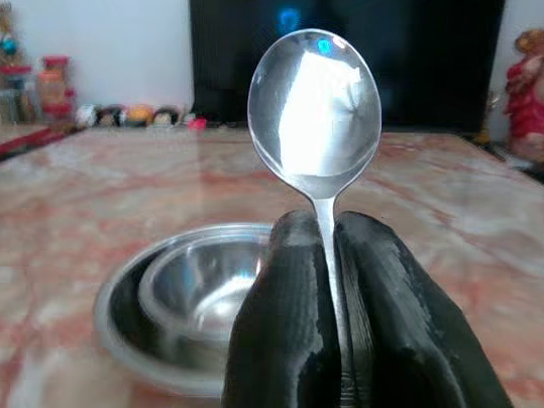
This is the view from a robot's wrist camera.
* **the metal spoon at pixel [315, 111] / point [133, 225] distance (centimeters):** 36.3
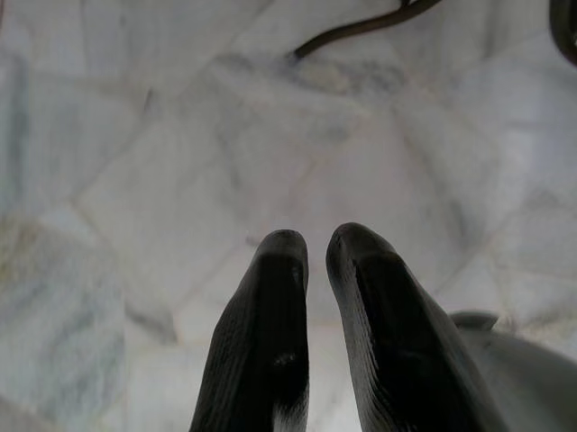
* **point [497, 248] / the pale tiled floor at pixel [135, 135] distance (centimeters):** 74.9
